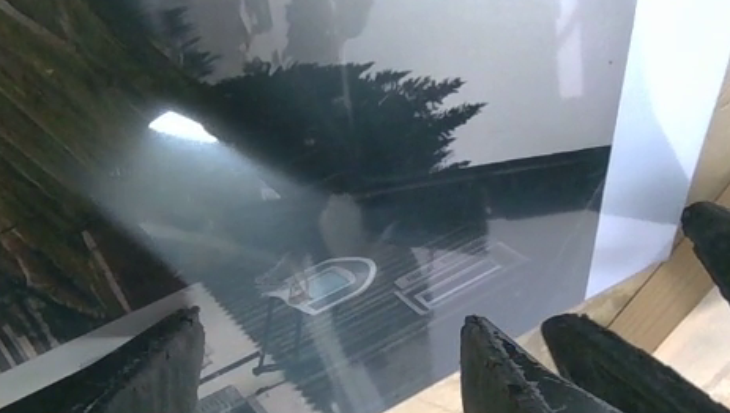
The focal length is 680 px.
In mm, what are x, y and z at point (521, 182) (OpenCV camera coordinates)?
(40, -6, 174)

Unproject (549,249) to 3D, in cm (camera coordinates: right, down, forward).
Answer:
(5.5, 1.3, 20.1)

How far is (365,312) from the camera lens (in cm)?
17.8

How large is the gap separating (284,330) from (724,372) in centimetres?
32.7

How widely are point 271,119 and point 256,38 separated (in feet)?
0.06

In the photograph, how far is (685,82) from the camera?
17.9 cm

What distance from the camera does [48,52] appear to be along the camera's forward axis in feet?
0.33

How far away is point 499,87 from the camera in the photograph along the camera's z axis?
0.489ft

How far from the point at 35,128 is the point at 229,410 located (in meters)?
0.10

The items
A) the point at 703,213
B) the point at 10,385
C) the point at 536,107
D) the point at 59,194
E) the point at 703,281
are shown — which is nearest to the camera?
the point at 59,194

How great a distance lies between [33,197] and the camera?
0.372ft

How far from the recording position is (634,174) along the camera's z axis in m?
0.20

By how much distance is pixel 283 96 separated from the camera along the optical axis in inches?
4.90

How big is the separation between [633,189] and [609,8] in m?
0.07

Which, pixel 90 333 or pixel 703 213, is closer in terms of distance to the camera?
pixel 90 333

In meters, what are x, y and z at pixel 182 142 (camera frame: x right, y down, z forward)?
(-0.032, -0.011, 0.120)

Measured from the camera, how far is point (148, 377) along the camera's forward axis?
0.11 m

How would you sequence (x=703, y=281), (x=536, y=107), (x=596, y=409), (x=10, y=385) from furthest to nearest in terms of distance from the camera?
1. (x=703, y=281)
2. (x=536, y=107)
3. (x=10, y=385)
4. (x=596, y=409)

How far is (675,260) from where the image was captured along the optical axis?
0.25 meters

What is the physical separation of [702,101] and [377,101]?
106 mm

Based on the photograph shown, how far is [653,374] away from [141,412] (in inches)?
4.81

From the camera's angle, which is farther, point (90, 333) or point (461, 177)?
point (461, 177)

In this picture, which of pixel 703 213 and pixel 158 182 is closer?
pixel 158 182
